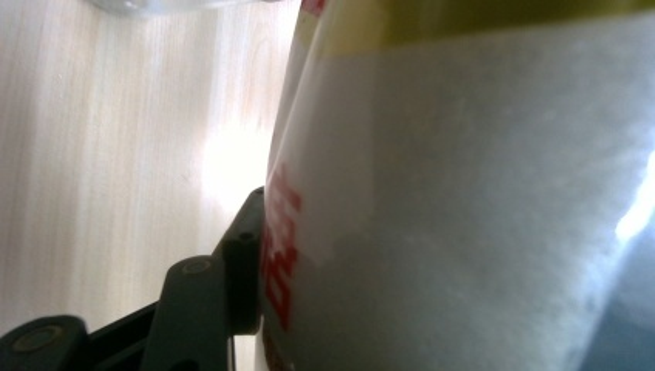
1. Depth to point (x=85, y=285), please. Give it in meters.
0.157
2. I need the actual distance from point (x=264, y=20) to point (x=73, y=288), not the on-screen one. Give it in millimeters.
262
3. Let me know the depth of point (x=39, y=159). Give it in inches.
5.3
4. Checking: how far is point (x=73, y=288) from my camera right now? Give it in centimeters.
15.1
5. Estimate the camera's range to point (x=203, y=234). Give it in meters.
0.238
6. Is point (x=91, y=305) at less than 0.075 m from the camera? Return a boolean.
False
